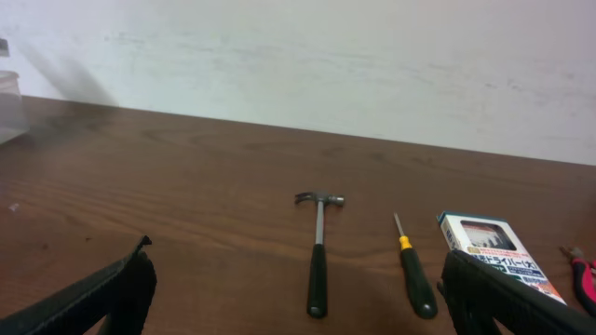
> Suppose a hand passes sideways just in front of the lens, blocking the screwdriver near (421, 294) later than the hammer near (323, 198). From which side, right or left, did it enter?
left
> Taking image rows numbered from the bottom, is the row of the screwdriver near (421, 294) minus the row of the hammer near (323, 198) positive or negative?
negative
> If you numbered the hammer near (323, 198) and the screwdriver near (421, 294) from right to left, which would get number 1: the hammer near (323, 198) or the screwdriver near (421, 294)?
the screwdriver
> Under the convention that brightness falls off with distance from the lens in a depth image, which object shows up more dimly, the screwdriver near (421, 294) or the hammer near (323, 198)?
the hammer
